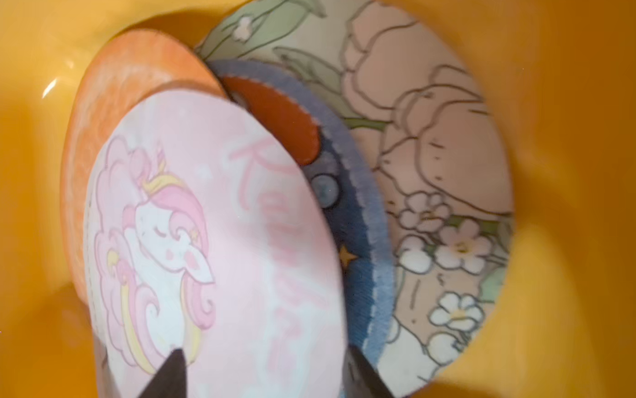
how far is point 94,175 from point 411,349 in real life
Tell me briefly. 7.8 inches or so.
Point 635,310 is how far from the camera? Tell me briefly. I'd estimate 4.7 inches.
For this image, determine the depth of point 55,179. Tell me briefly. Approximately 9.1 inches.
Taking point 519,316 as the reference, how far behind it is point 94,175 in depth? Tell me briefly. Depth difference is 2.0 inches.
